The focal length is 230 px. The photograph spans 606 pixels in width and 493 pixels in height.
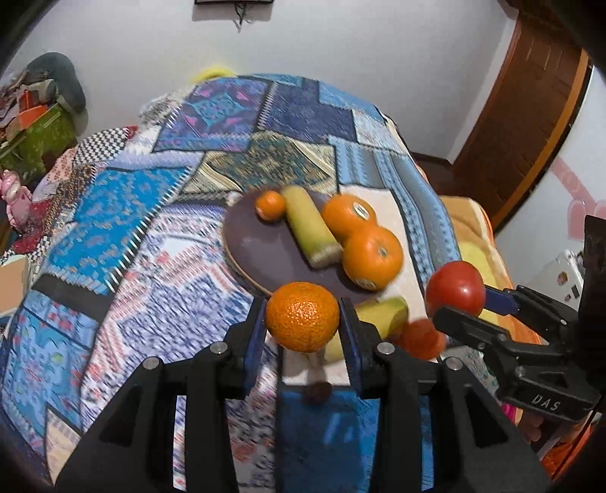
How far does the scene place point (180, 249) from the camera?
21.9 centimetres

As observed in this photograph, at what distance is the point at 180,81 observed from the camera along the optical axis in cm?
91.2

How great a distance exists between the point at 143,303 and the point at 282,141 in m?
0.333

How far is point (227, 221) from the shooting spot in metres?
0.234

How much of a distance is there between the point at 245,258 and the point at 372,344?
0.530 ft

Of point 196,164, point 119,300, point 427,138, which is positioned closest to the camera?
point 119,300

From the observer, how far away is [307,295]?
0.353 ft

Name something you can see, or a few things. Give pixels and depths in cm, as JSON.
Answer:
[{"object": "small mandarin", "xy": [270, 205], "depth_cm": 25.8}, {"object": "brown plate", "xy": [261, 254], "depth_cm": 23.5}, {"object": "quilt", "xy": [114, 243], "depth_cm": 20.5}, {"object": "small dark fruit", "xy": [317, 393], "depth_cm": 15.6}]

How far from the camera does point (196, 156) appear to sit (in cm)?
35.5

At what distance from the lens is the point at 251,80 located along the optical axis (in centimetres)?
47.1

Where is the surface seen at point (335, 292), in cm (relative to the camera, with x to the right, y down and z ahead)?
(3.0, 4.7, 22.4)

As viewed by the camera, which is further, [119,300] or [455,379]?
[119,300]

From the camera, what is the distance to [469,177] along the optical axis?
5.462 feet

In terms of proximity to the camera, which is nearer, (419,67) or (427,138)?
(419,67)

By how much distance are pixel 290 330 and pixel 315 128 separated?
0.437m

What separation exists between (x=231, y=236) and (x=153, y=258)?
3.55 inches

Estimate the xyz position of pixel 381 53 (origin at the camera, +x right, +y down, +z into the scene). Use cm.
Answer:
(48.1, -118.9, 102.3)

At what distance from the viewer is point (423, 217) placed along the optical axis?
31.9 cm
